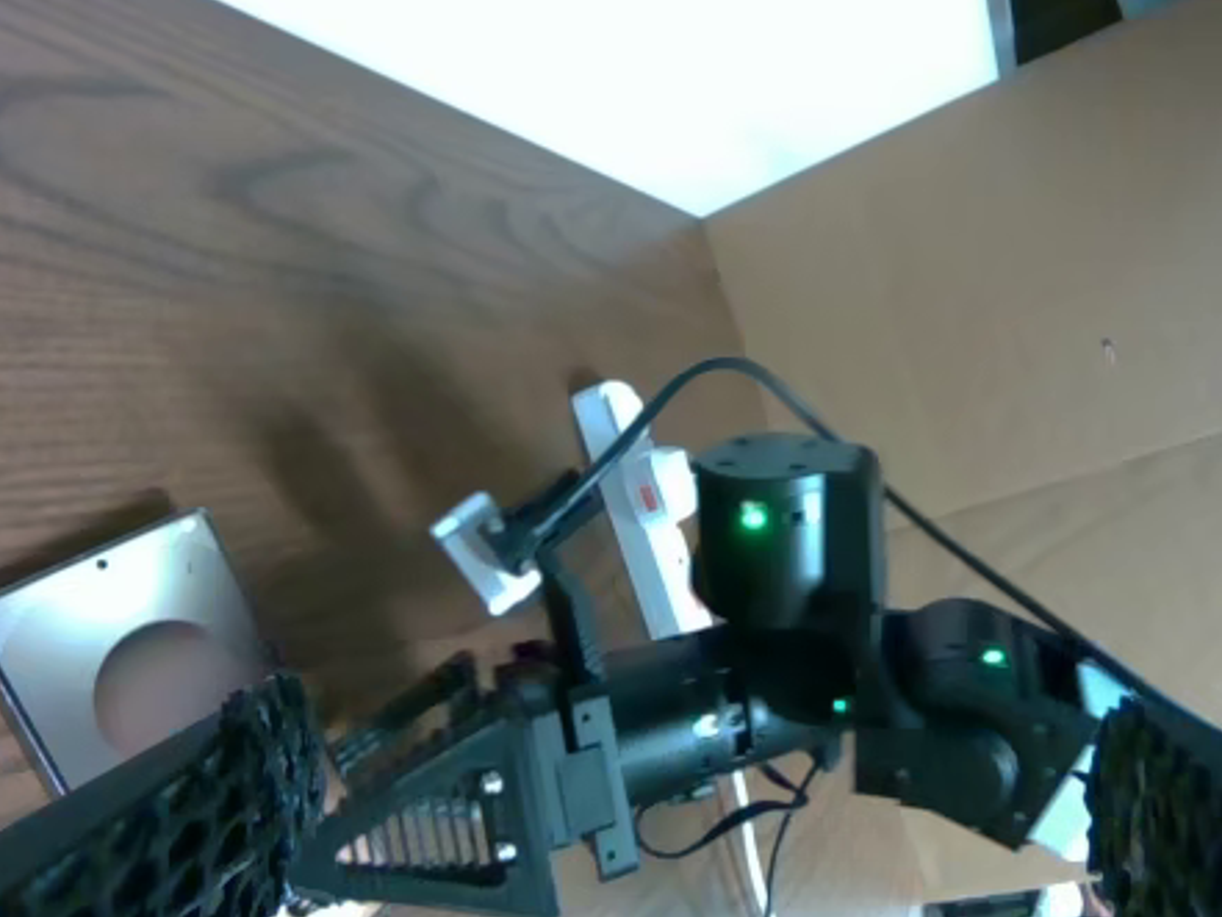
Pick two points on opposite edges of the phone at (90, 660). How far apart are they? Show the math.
True size ≈ 8.7 cm
Endpoints: (4, 704), (239, 586)
Size in pixels = √((239 − 4)² + (704 − 586)²) = 263 px
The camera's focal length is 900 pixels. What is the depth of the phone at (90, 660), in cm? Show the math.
Depth = focal length × true size / size in pixels = 900 × 8.7 / 263 = 29.8 cm
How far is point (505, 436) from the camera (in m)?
0.546
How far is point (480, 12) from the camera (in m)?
0.546
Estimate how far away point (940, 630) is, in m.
0.334
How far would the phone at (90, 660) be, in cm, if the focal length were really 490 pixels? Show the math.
Depth = focal length × true size / size in pixels = 490 × 8.7 / 263 = 16.2 cm
